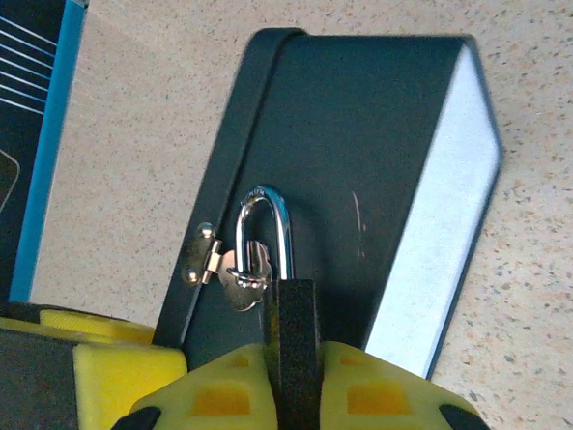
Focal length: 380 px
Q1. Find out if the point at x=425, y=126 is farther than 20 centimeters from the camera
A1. no

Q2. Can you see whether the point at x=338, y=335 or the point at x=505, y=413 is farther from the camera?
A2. the point at x=505, y=413

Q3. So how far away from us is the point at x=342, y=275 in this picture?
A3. 10.6 centimeters

